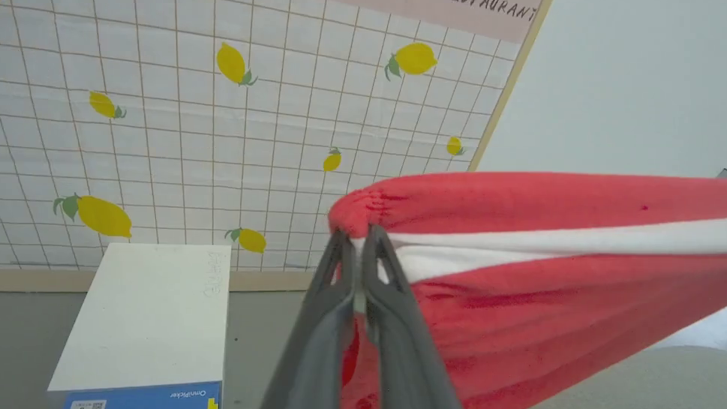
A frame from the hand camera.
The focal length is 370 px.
What's the length of the vector from the point at <100, 136> to the tiled wall panel at pixel <167, 142>?
9.6 centimeters
need distance the point at <16, 253> to the white box at pixel <144, 323>
31.3 centimeters
Quick one: the point at <288, 308> nearer the lens than the tiled wall panel at pixel <167, 142>? Answer yes or no.
no
